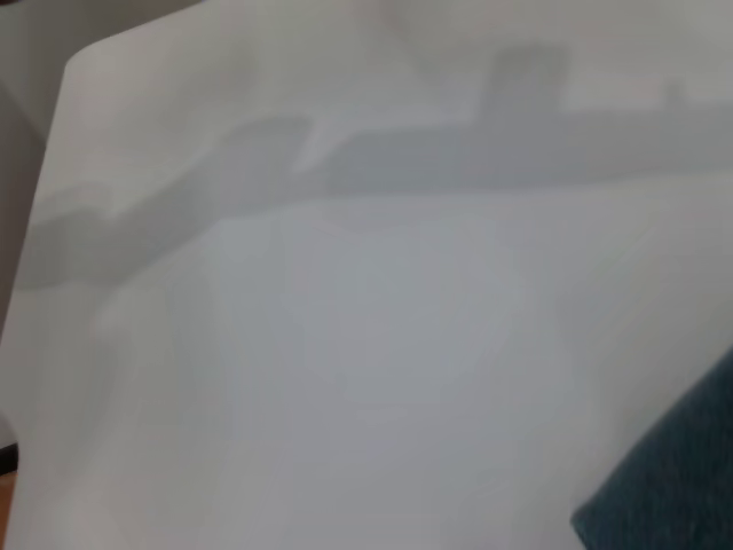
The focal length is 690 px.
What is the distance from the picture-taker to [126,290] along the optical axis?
0.371 meters

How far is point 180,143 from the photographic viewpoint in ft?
1.514

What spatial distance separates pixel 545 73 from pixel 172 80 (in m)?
0.283

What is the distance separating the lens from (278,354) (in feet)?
1.012

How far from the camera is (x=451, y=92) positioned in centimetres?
41.4

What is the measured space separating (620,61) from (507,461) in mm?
251

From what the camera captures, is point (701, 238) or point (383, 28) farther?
point (383, 28)

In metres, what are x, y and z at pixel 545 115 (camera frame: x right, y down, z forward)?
(0.092, -0.087, 0.374)

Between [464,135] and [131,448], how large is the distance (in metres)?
0.230

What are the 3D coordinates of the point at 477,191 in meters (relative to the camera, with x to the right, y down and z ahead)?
(0.051, -0.042, 0.347)

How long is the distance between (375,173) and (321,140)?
0.056 meters

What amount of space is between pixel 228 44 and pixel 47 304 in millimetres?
263

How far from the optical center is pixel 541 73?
402 mm

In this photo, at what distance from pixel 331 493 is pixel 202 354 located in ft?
0.342

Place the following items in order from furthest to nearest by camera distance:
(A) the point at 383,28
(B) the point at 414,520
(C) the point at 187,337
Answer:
(A) the point at 383,28 > (C) the point at 187,337 > (B) the point at 414,520

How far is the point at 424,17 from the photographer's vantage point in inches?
19.01

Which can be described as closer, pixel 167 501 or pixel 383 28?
pixel 167 501

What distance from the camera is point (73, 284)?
0.386 m

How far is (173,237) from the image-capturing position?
15.44 inches

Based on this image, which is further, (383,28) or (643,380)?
(383,28)

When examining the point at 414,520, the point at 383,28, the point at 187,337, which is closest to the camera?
the point at 414,520

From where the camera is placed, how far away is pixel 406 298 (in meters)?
0.311

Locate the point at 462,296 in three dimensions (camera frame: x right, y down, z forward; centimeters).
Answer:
(3.8, 0.9, 30.3)
